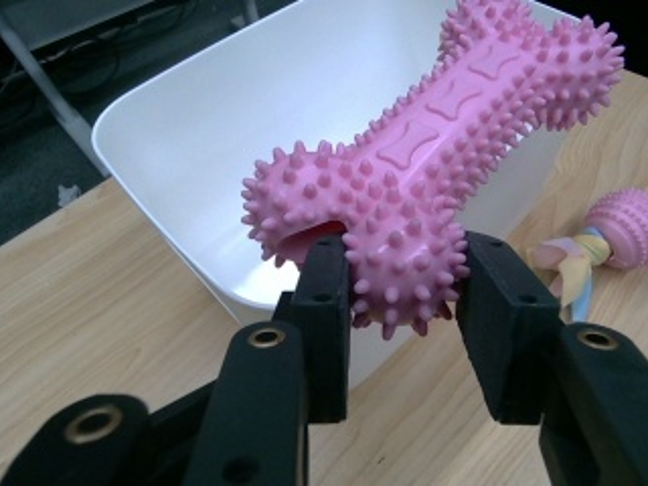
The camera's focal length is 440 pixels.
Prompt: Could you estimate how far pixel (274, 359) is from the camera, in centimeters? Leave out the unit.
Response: 6.5

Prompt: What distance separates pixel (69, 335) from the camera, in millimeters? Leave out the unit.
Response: 340

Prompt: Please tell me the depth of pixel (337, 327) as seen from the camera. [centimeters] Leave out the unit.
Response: 7.5

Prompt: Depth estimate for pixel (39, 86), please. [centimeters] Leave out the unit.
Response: 142.6

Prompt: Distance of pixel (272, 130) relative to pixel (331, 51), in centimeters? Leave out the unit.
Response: 7.4

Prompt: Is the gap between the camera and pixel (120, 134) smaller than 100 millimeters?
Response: No.

